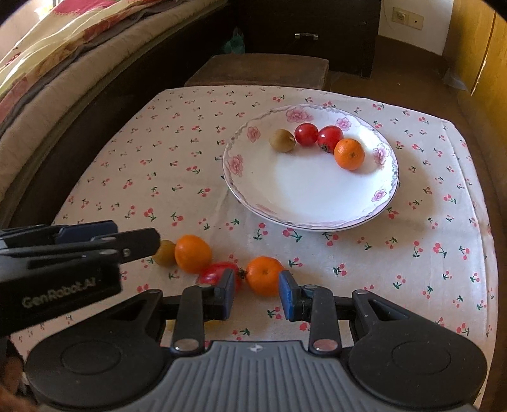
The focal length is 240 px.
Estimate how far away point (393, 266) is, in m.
0.194
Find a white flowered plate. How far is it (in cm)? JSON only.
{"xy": [298, 189], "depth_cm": 24.3}
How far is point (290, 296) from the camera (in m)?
0.102
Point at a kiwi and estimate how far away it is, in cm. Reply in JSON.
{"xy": [282, 140], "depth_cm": 25.8}
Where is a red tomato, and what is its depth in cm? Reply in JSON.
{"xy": [307, 132], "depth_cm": 25.8}
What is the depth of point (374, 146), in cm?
24.0
